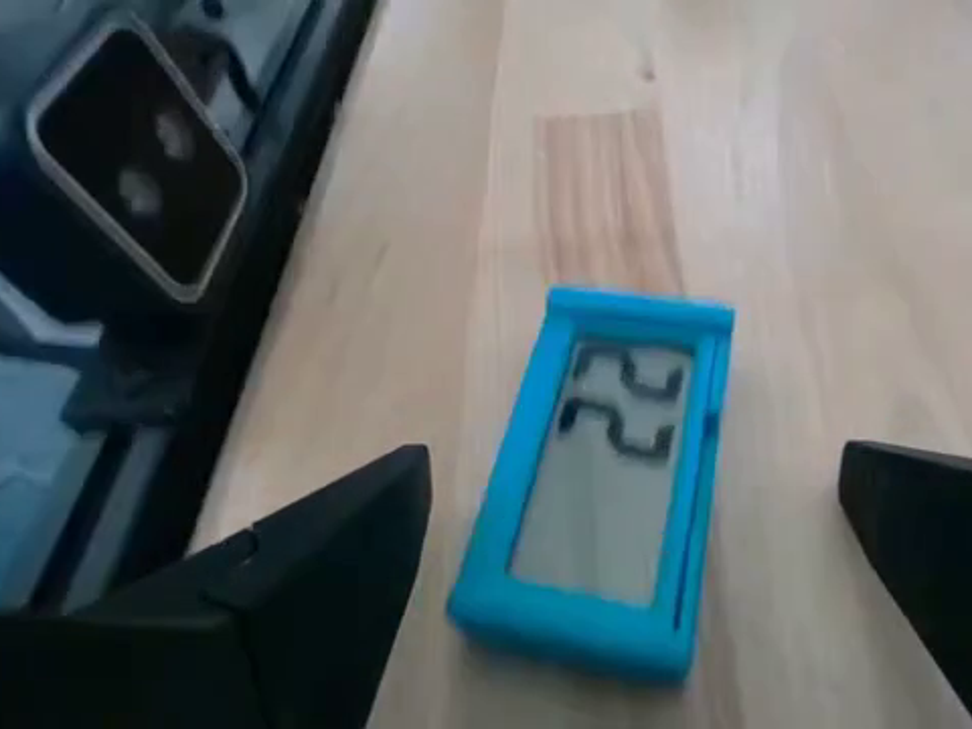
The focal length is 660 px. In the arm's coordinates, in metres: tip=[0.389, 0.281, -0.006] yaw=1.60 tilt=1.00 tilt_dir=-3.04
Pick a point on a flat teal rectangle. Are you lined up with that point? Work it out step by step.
Flat teal rectangle: at (606, 476)
Spot straight below the gripper: (646, 474)
Offset right in the picture ~ -0.006 m
Offset up in the picture ~ -0.001 m
Picture right, in the arm's axes = (cos(yaw), sin(yaw)) = (cos(1.60), sin(1.60)) = (-0.029, 1.000)
Picture up, in the arm's axes = (-sin(yaw), cos(yaw)) = (-1.000, -0.029)
Move = offset right * picture right + offset up * picture up = -0.006 * (-0.029, 1.000) + (-0.001) * (-1.000, -0.029) = (0.001, -0.006) m
Goal = tip + move = (0.389, 0.281) + (0.001, -0.006) = (0.390, 0.275) m
Length of the move = sqrt(0.001**2 + (-0.006)**2) = 0.006 m
Lined up (within 0.02 m)? 0.006 < 0.02, so yes
